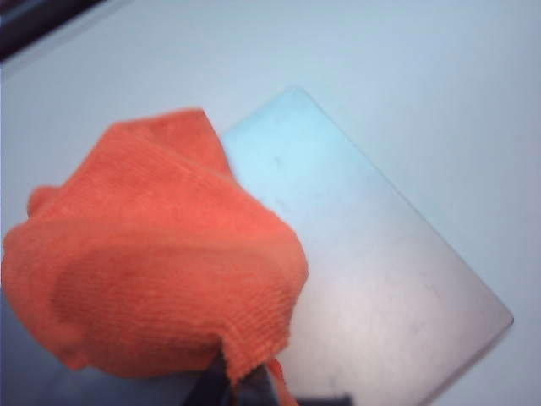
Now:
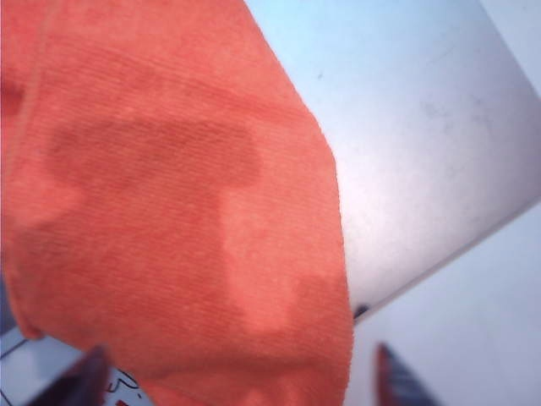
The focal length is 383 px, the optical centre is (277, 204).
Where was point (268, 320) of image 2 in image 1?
out of view
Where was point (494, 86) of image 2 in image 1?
[434, 262]
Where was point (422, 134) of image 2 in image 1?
[387, 300]
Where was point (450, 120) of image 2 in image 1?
[407, 288]
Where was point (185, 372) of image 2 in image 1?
out of view
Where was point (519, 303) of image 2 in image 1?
out of view
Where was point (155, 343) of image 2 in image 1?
out of view
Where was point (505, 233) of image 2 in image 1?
[470, 376]
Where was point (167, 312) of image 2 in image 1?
out of view
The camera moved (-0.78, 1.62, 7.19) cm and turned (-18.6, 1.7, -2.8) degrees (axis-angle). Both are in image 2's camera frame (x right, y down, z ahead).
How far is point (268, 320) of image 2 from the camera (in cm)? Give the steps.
In image 1: out of view, so can't triangulate
Depth by eye ~ 15.3 cm
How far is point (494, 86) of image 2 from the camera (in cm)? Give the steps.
In image 1: (434, 262)
Lens distortion: small
With the camera's turn undone = (434, 262) rotated by (18.6, -1.7, 2.8) degrees = (421, 144)
Parallax in x = 421 - 494 = -73 px
Pixels from centre = 421 - 277 = 144 px
Depth = (focal length * move right - pixels from centre * move ahead) / parallax = (383 * (-0.78) - 144 * 7.19) / (-73) = (-298.74 - 1035.36) / (-73) = -1334.1 / (-73) = 18.3 cm
